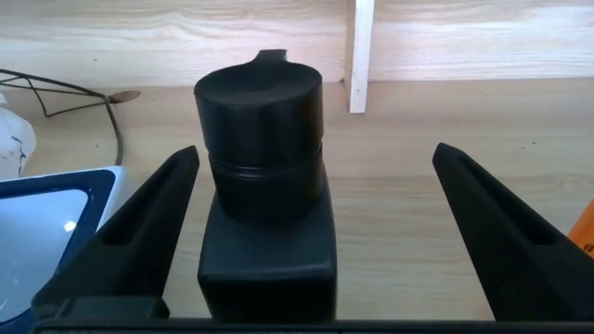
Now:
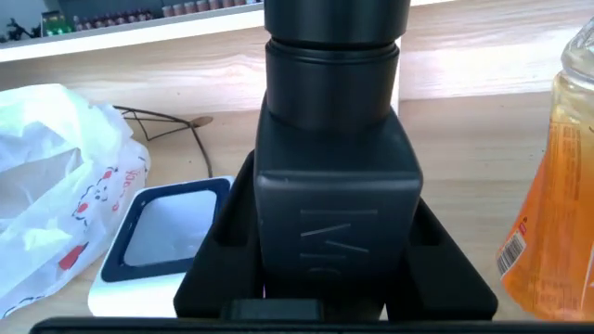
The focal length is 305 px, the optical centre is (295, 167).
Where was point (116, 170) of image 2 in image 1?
out of view
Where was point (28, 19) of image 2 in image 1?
out of view
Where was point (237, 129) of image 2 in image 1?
[170, 107]
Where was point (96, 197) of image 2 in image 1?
out of view
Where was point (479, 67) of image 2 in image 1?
[457, 46]
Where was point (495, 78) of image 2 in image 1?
[473, 60]
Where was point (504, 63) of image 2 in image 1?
[484, 43]
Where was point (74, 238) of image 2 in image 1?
out of view
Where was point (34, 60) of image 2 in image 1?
out of view
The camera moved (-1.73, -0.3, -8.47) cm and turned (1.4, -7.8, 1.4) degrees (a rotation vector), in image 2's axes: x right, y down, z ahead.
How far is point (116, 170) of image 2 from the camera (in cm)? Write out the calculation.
In image 1: out of view, so can't triangulate
Depth by eye ≈ 35.2 cm
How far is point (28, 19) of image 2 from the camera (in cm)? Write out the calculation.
In image 1: out of view, so can't triangulate
Depth by eye ≈ 192.8 cm
